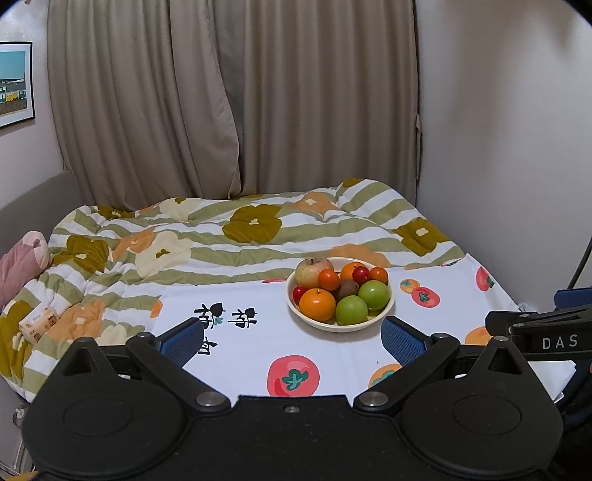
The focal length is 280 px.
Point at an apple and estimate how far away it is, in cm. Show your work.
Location: (307, 271)
Edges: (299, 285), (324, 257)
Size in the image = √((324 − 299)² + (285 − 257)²) = 38 px
Physical size ≈ 7.0 cm
Depth = focal length × physical size ÷ size in the image = 280 × 7.0 ÷ 38 = 51.6 cm
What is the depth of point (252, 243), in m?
1.08
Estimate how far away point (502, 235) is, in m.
0.87
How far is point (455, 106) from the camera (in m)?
0.99
